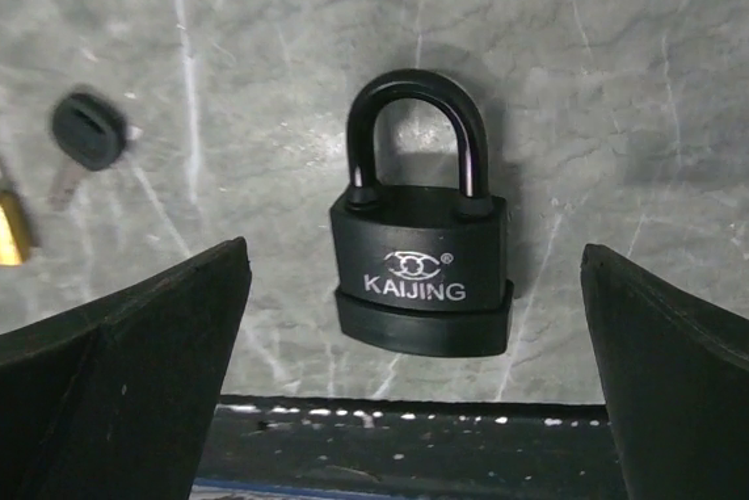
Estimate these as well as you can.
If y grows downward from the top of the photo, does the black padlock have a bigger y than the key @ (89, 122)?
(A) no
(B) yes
B
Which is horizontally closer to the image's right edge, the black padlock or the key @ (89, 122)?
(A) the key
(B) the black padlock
B
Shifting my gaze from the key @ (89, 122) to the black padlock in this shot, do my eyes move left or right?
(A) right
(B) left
A
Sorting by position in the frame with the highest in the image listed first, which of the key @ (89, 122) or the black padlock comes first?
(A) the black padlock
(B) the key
B
